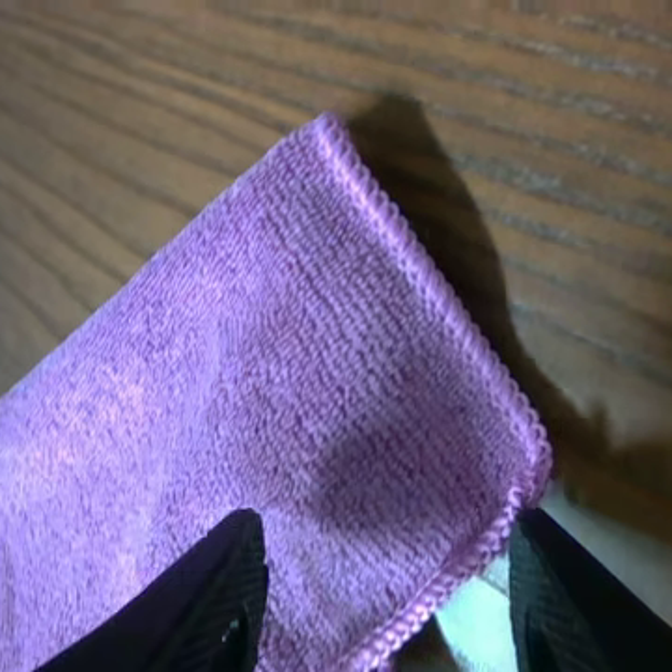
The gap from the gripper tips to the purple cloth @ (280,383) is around four centimetres.
